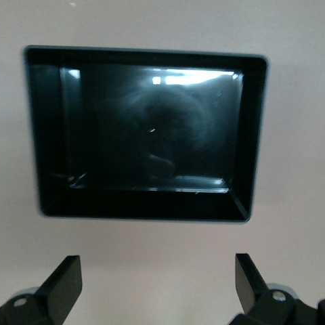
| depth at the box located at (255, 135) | 15.1 inches |
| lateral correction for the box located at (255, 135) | right |
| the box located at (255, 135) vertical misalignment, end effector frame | up 2.9 inches |
